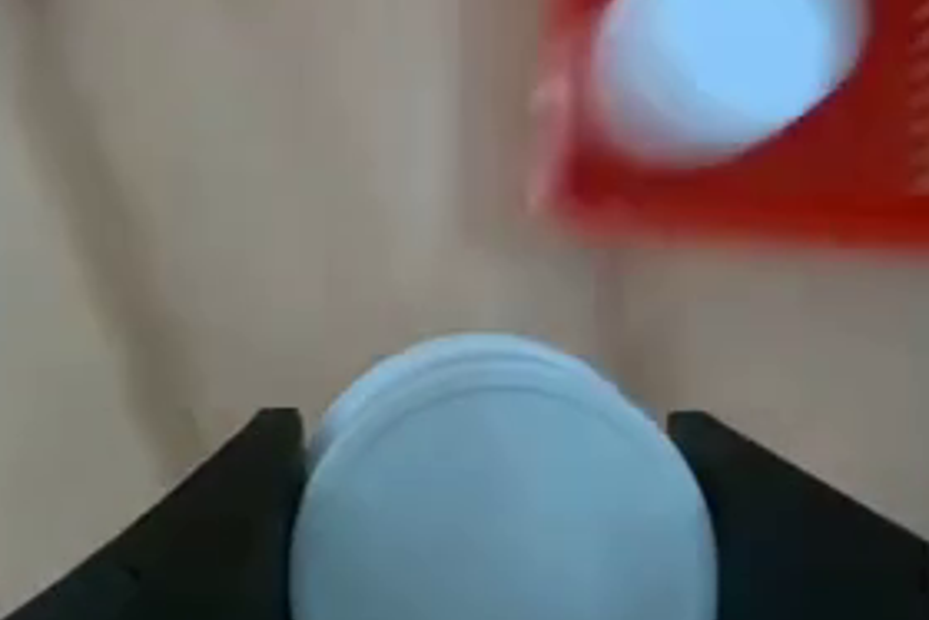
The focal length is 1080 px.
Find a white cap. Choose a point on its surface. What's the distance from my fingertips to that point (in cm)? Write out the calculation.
Where the fingertips would meet: pixel (487, 460), depth ≈ 11.0 cm
White cap: pixel (499, 545), depth ≈ 8.5 cm
Ahead = object depth - fingertip depth = 8.5 - 11.0 = -2.5 cm
Right of the fingertips ≈ -0.1 cm
Down from the fingertips ≈ 0.3 cm
Total distance = √(ahead² + right² + down²) = √((-2.5)² + (-0.1)² + 0.3²) = 2.5 cm
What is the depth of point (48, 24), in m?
0.25
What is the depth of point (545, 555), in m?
0.09
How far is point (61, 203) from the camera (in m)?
0.25
